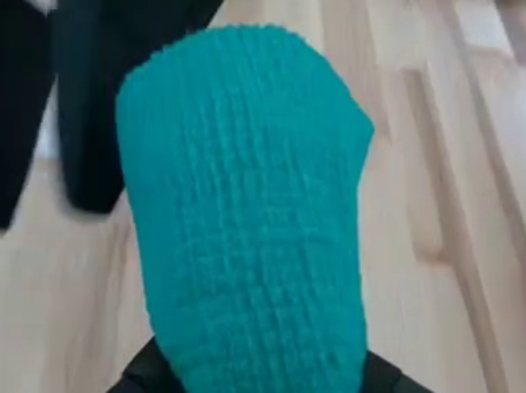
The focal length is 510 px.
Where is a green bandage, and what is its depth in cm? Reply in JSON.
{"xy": [244, 208], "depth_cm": 7.4}
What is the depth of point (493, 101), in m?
0.41
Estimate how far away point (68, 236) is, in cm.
30.1
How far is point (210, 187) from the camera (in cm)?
7.5
